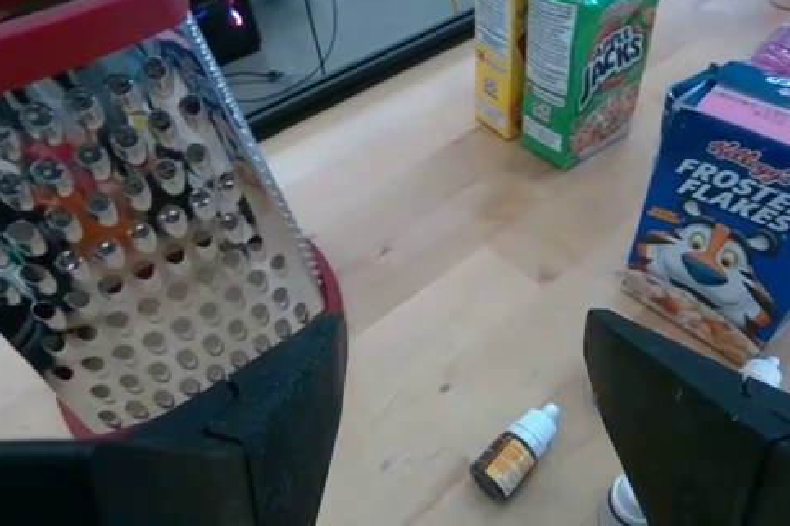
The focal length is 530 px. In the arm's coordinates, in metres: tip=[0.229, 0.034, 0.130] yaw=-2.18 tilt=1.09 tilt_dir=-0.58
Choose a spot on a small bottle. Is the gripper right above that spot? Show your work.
Small bottle: pixel (517, 453)
Spot straight below the gripper: (464, 523)
Gap right in the image ≈ 0.023 m
Gap up in the image ≈ 0.022 m
Image right, in the arm's axes = (cos(yaw), sin(yaw)) = (cos(-2.18), sin(-2.18)) = (-0.572, -0.820)
Image up, in the arm's axes = (-sin(yaw), cos(yaw)) = (0.820, -0.572)
Move = gap right · image right + gap up · image up = 0.023 · (-0.572, -0.820) + 0.022 · (0.820, -0.572) = (0.005, -0.031) m
New position = tip + move = (0.229, 0.034) + (0.005, -0.031) = (0.234, 0.003) m
Distance to move = √(0.005² + (-0.031)²) = 0.031 m
Lined up (within 0.02 m)? 0.031 ≥ 0.02, so no
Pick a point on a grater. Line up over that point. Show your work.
Grater: pixel (82, 215)
Spot straight below the gripper: (464, 523)
Gap right in the image ≈ -0.128 m
Gap up in the image ≈ 0.069 m
Image right, in the arm's axes = (cos(yaw), sin(yaw)) = (cos(-2.18), sin(-2.18)) = (-0.572, -0.820)
Image up, in the arm's axes = (-sin(yaw), cos(yaw)) = (0.820, -0.572)
Move = gap right · image right + gap up · image up = -0.128 · (-0.572, -0.820) + 0.069 · (0.820, -0.572) = (0.130, 0.065) m
New position = tip + move = (0.229, 0.034) + (0.130, 0.065) = (0.359, 0.099) m
Distance to move = √(0.130² + 0.065²) = 0.145 m
Already lined up (within 0.02 m)? 0.145 ≥ 0.02, so no
